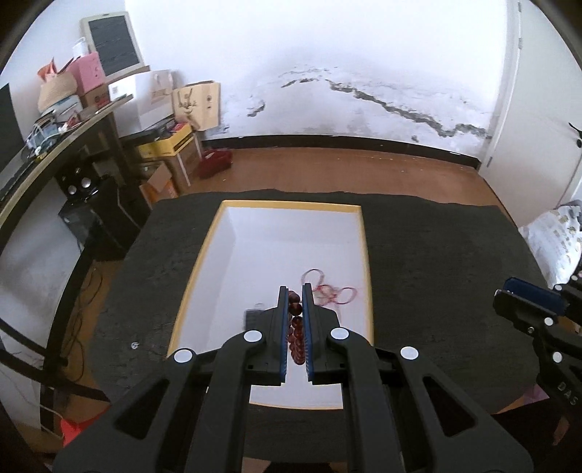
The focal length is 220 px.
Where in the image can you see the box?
(363,263)

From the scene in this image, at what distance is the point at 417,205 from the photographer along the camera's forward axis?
1.716 feet

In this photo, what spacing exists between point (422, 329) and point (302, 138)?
4.987ft

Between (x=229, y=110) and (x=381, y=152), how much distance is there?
118.4 centimetres

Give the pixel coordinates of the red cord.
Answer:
[333,293]

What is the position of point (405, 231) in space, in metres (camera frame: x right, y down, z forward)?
(0.260, -0.009, 0.464)

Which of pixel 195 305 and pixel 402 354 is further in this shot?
pixel 195 305

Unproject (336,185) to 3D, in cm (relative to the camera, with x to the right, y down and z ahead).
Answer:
(26.7, -30.6, 130.3)

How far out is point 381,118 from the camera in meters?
1.37

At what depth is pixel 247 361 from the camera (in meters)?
0.07

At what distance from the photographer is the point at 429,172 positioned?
1.41m

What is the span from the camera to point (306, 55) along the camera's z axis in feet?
3.52

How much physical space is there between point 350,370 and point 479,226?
0.67 metres

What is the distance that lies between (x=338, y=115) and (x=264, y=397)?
1.61 m

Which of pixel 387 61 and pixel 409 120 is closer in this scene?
pixel 387 61

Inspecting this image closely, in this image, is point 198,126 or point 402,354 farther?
point 198,126

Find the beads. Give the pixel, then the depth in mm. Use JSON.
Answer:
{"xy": [295, 328], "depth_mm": 117}

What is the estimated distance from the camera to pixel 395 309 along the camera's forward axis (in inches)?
13.78

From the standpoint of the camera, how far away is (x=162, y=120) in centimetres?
104.5

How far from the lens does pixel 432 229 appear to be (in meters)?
0.47
